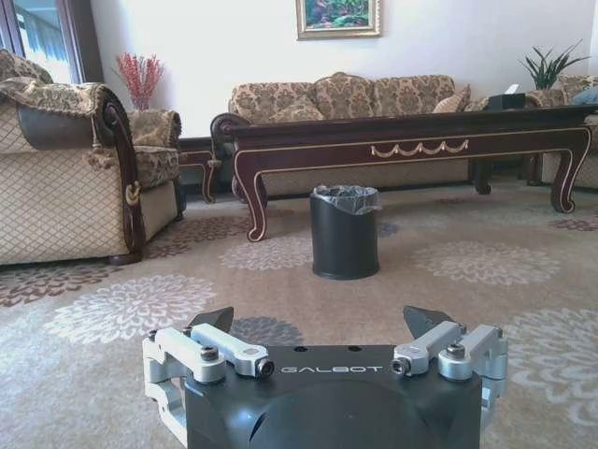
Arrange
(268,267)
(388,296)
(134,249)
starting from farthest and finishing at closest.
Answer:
(134,249)
(268,267)
(388,296)

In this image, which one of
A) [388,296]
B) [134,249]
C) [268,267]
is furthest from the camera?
[134,249]

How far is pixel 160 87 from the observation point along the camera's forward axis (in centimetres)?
341.0

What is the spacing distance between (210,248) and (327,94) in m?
2.20

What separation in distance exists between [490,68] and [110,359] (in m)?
4.13

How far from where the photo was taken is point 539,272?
1.10 metres

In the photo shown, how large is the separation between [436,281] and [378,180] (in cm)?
185.0

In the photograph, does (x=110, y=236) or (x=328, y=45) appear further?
(x=328, y=45)

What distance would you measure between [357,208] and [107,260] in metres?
1.07

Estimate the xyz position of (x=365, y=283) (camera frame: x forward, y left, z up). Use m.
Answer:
(1.112, -0.195, -0.161)

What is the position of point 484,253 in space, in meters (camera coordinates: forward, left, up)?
(1.307, -0.652, -0.084)

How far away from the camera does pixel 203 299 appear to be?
1.07m

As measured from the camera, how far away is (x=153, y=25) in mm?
3283

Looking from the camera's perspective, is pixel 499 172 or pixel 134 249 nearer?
pixel 134 249

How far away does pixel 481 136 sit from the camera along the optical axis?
1.68m

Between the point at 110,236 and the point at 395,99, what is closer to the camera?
the point at 110,236

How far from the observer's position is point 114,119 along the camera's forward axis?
132.2cm

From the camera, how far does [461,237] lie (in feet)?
5.01

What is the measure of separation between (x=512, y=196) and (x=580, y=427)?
81.51 inches

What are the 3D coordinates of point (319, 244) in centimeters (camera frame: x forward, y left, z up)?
(116.8, -5.7, -4.5)

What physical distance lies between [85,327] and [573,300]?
1.24 m

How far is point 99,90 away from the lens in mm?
1175

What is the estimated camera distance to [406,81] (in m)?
3.33
